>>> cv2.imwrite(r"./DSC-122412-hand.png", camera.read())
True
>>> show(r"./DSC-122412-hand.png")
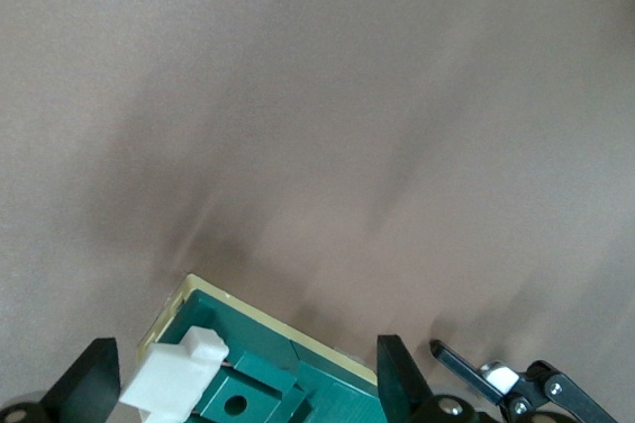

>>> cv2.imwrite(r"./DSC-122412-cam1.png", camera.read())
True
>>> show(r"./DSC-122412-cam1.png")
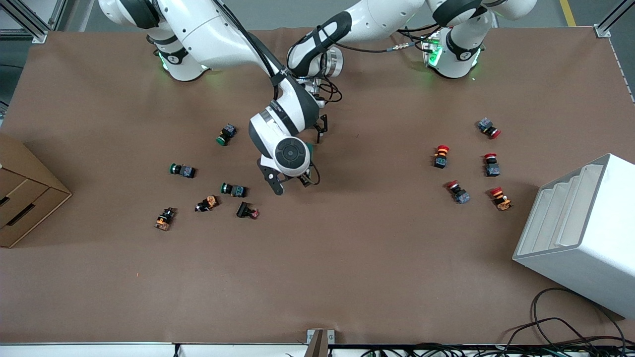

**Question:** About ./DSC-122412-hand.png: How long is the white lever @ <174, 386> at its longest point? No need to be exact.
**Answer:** 0.04 m

